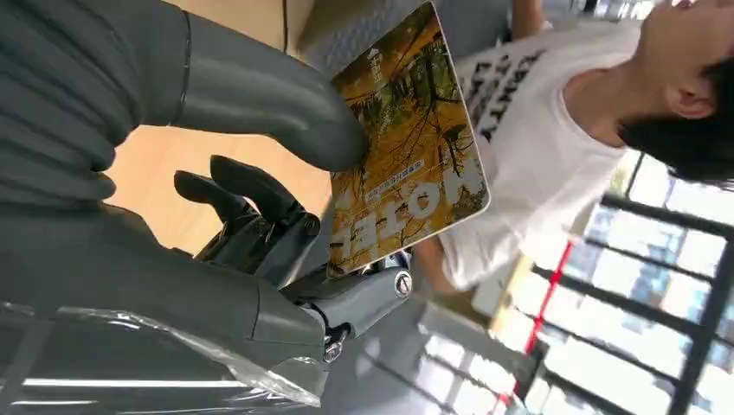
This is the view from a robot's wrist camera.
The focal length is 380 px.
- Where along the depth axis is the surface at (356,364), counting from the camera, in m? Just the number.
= 2.687
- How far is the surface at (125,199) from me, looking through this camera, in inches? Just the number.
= 14.5
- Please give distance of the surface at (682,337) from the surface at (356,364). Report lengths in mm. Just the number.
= 3141
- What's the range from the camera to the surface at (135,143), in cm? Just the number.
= 36.0
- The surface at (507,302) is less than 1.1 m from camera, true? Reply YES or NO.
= NO
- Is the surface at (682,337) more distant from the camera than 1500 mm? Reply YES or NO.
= YES
